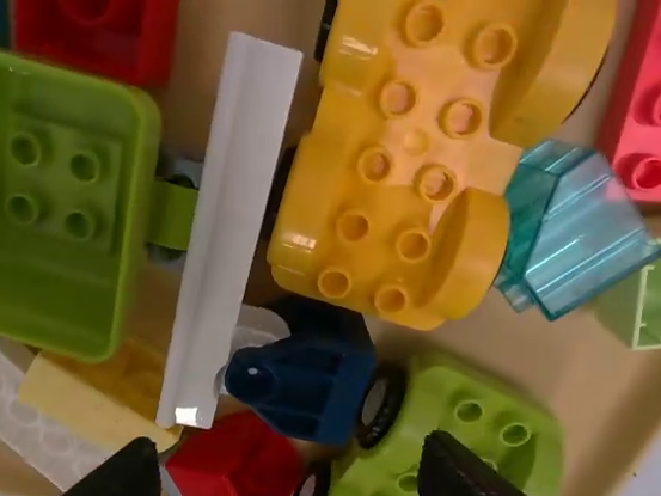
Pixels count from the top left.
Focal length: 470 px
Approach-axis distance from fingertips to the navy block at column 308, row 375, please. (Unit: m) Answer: 0.035 meters.
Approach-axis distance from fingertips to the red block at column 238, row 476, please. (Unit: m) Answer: 0.044 meters.
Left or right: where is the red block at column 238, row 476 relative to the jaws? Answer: Left, as far as I can tell.
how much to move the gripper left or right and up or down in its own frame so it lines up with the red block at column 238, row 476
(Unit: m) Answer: The gripper should go 0.018 meters left and 0.053 meters down.
